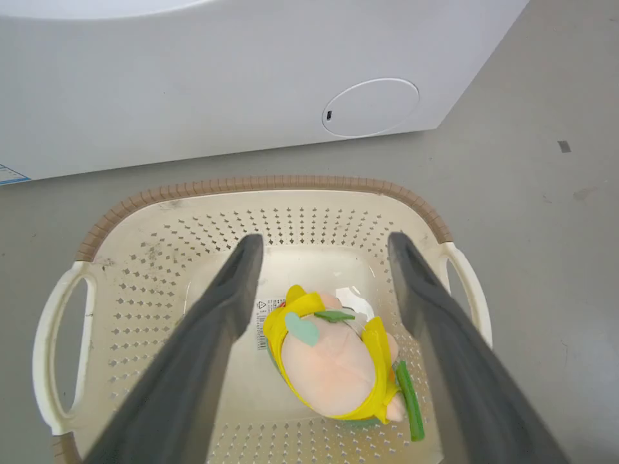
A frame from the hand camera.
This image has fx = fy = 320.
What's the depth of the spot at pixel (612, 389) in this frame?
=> 36.2 cm, roughly.
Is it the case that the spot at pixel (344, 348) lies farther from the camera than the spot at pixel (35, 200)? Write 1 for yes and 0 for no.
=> 0
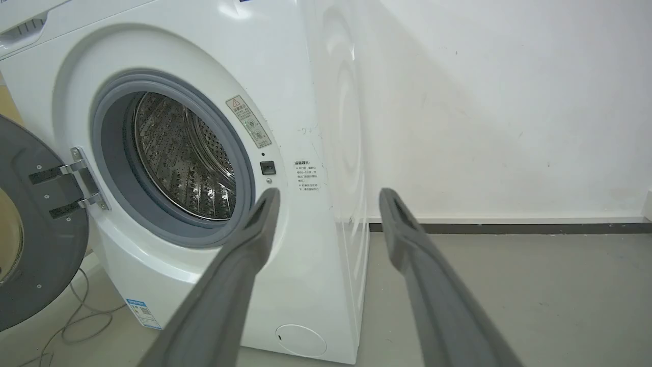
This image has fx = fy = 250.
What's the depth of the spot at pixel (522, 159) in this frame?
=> 75.5 cm, roughly.
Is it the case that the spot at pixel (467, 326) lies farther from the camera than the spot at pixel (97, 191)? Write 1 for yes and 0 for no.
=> 0
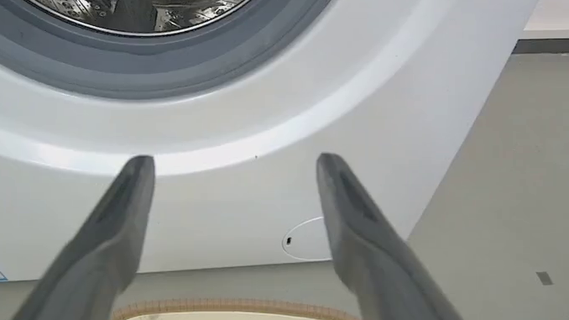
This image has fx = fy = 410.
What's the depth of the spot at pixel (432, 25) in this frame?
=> 32.0 cm, roughly.
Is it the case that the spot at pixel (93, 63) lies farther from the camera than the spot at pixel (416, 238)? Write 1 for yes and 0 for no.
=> 0
